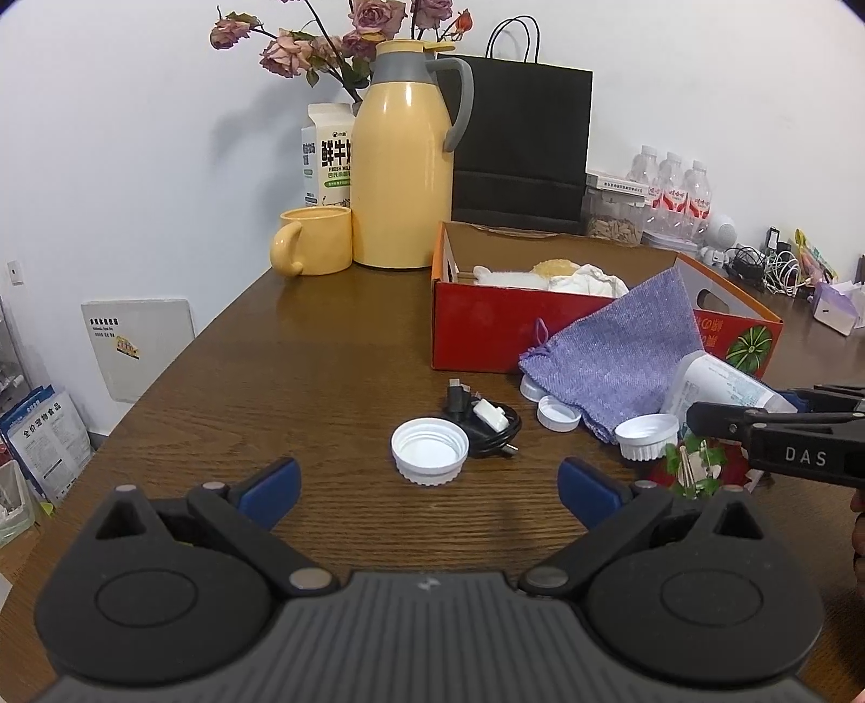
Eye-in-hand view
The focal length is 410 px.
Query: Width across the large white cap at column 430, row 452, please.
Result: 4.2 centimetres
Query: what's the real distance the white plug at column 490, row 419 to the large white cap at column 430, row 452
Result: 4.0 centimetres
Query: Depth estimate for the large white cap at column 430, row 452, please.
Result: 20.8 centimetres
